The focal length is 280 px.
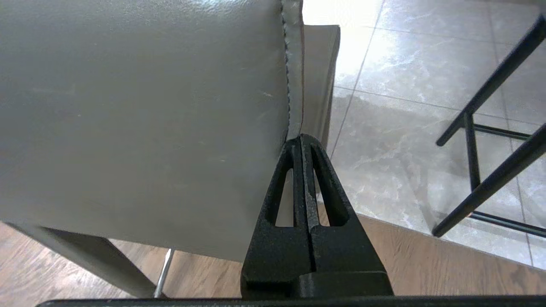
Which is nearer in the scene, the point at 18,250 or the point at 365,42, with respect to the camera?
the point at 18,250

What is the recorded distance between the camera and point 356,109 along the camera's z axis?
116.7 cm

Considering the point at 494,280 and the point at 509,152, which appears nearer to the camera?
the point at 494,280

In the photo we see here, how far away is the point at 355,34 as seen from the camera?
154.5 cm

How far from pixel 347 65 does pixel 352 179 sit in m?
0.677

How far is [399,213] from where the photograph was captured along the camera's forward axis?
86.7 centimetres

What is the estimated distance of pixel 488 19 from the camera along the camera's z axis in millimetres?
1612

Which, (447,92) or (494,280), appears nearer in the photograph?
(494,280)

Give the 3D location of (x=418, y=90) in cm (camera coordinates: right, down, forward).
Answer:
(65.3, -28.7, 123.9)

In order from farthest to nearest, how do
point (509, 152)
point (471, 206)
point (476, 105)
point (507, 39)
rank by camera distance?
1. point (507, 39)
2. point (509, 152)
3. point (476, 105)
4. point (471, 206)

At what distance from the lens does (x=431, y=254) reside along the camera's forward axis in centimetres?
78.5

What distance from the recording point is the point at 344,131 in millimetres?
1091

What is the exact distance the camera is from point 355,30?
157.2 centimetres

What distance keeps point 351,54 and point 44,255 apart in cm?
148.8

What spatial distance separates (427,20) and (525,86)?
2.166 ft

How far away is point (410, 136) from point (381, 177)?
0.809ft

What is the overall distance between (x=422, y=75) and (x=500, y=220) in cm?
81.1

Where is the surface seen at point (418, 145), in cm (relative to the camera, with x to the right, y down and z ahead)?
(54.7, -3.1, 103.9)

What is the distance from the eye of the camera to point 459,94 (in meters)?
1.216

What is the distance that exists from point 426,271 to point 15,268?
1.187 metres

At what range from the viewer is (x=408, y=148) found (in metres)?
1.031

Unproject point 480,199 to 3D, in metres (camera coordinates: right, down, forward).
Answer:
(0.505, 0.112, 0.670)

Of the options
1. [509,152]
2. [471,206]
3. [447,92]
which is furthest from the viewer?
[447,92]
